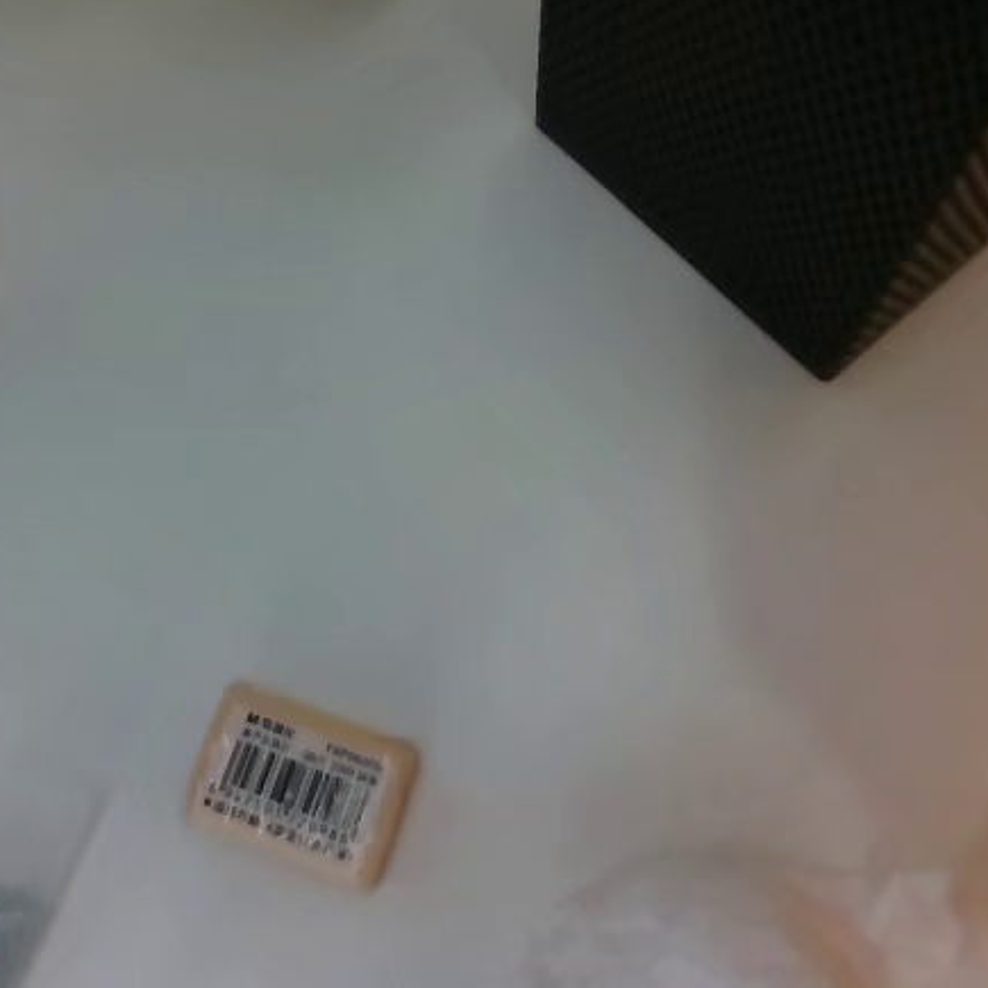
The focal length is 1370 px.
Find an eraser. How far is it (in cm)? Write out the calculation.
Position in the image: (298, 782)
Edges: (203, 749), (401, 824)
Size in the image = √((401 − 203)² + (824 − 749)²) = 212 px
Real size ≈ 3.3 cm
Depth = focal length × real size ÷ size in the image = 1370 × 3.3 ÷ 212 = 21.3 cm
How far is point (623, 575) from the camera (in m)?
0.222
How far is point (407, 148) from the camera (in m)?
0.251
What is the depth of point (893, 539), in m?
0.219
